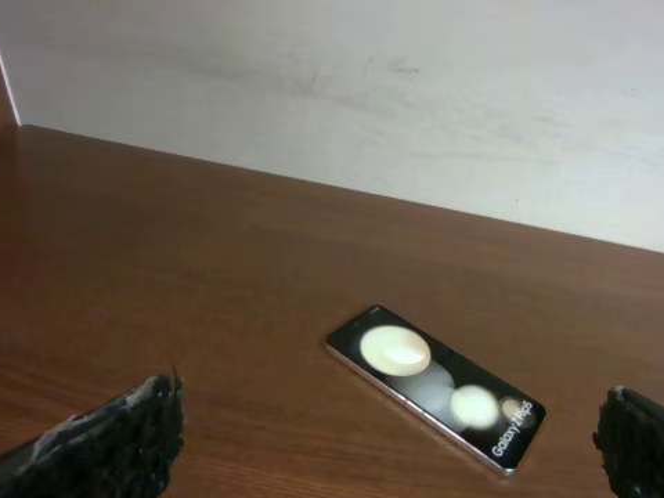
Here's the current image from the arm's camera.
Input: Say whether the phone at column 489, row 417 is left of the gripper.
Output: No
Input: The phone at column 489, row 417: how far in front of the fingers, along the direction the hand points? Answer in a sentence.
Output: The remaining forward travel before the fingers are even with the phone at column 489, row 417 is 159 millimeters.
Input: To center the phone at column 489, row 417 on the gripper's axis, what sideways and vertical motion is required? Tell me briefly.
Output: It's 62 millimeters right and 170 millimeters down.
